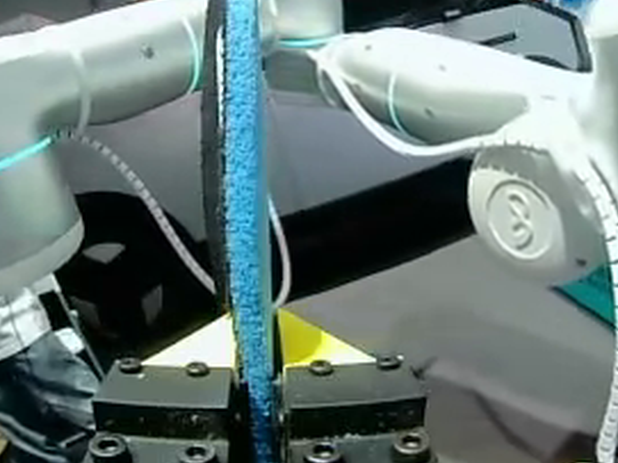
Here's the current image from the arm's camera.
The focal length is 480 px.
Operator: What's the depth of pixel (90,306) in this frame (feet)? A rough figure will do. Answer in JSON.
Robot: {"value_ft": 9}
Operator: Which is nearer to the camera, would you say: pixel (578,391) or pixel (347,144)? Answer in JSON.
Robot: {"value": "pixel (578,391)"}
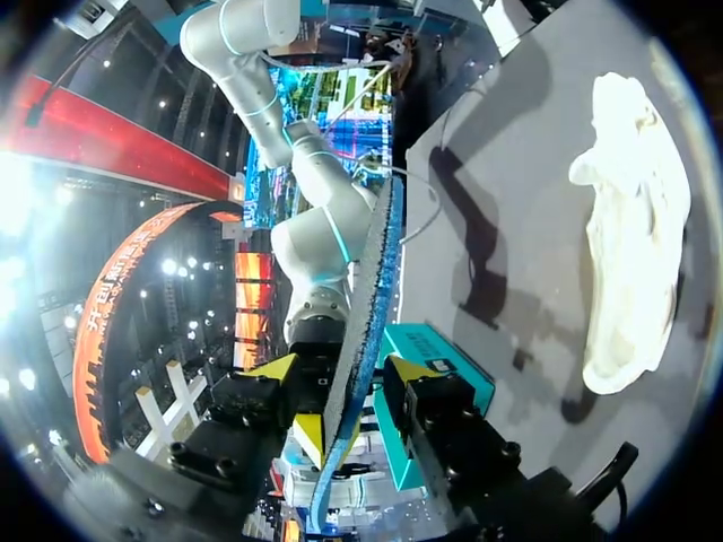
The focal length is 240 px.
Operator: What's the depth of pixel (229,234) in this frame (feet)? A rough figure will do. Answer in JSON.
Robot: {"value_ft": 20}
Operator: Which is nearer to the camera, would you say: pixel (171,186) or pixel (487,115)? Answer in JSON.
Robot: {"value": "pixel (487,115)"}
